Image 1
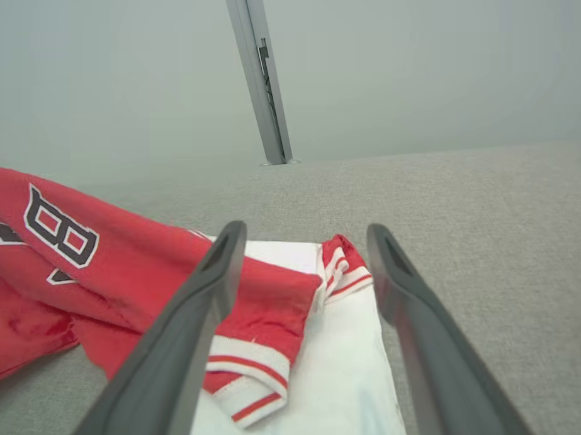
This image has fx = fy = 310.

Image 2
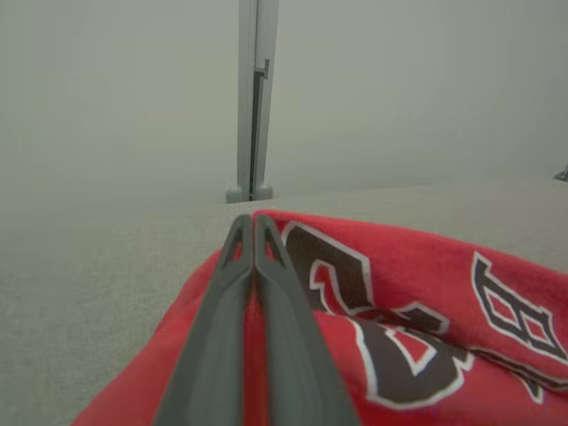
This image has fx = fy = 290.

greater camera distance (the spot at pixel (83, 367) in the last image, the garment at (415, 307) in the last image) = the spot at pixel (83, 367) in the last image
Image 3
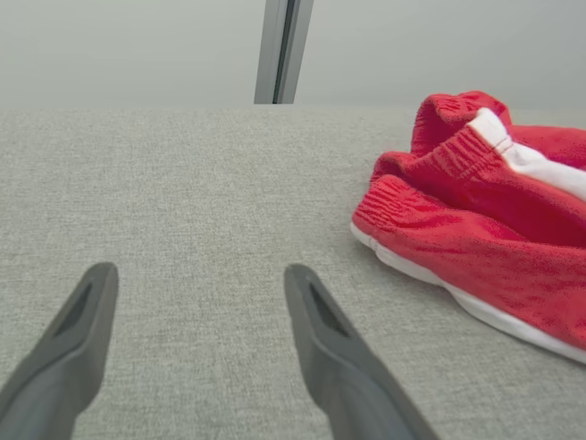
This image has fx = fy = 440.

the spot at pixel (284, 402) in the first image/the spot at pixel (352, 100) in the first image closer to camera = the spot at pixel (284, 402) in the first image
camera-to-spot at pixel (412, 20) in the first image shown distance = 52.4 centimeters
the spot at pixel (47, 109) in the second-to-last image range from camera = 44.5 centimeters
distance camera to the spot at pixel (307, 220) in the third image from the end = 29.0 centimeters
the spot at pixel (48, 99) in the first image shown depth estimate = 74.3 centimeters
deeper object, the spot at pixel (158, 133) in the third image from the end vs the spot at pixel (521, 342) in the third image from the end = the spot at pixel (158, 133) in the third image from the end
